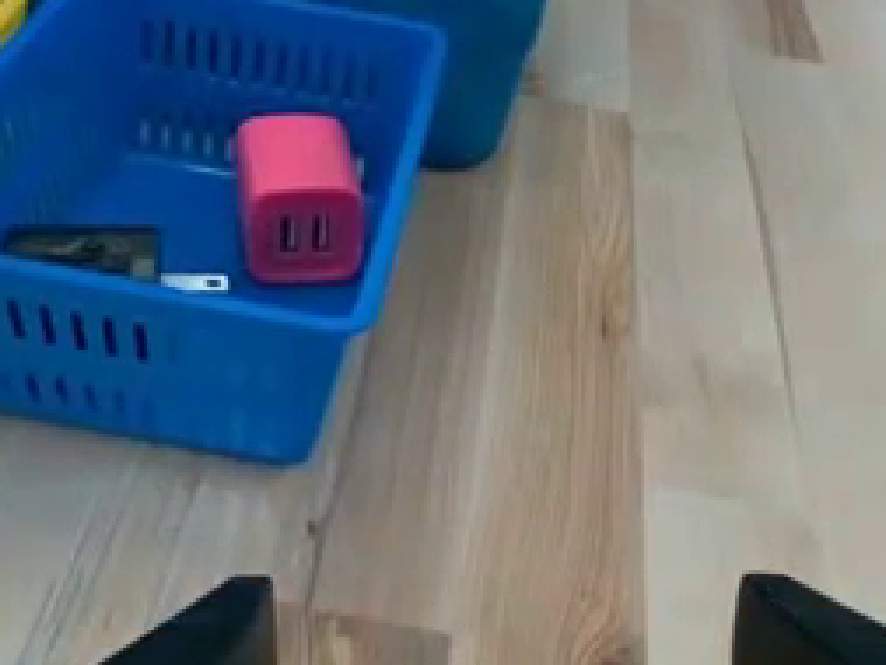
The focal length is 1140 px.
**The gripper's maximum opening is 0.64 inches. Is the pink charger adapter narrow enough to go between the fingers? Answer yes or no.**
no

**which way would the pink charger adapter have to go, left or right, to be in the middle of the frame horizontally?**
right

